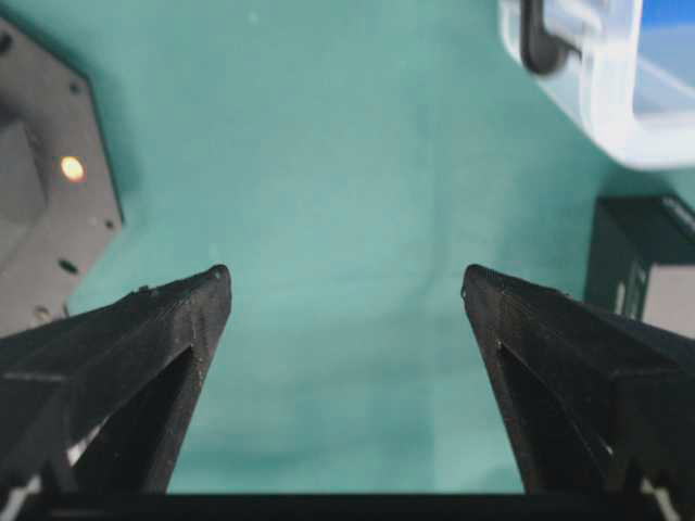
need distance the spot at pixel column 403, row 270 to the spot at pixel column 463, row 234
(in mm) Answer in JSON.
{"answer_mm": 45}
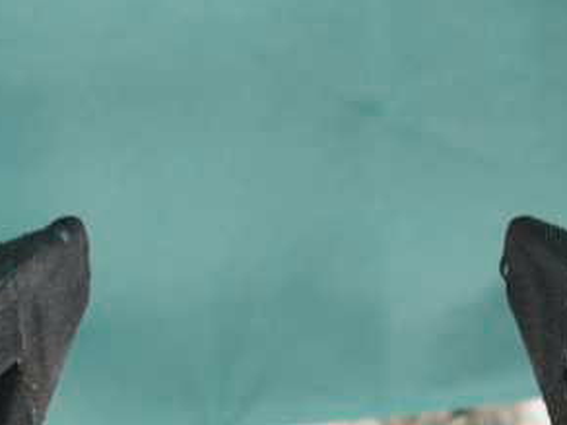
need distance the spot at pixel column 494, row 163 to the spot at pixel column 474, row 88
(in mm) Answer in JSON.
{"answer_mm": 32}
